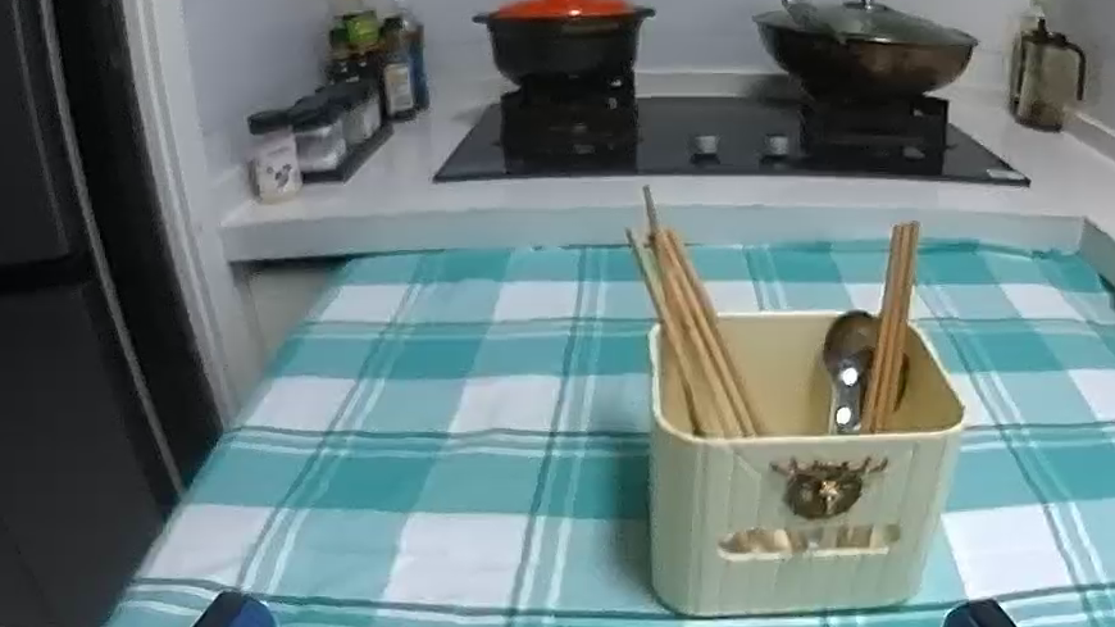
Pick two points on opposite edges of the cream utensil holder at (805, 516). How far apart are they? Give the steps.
True span ≈ 17.4 cm
Edge pixels: (803, 313), (809, 611)
Span in pixels = √((809 − 803)² + (611 − 313)²) = 298 px
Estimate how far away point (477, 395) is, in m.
0.62
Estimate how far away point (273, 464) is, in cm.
54.7
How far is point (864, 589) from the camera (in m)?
0.41
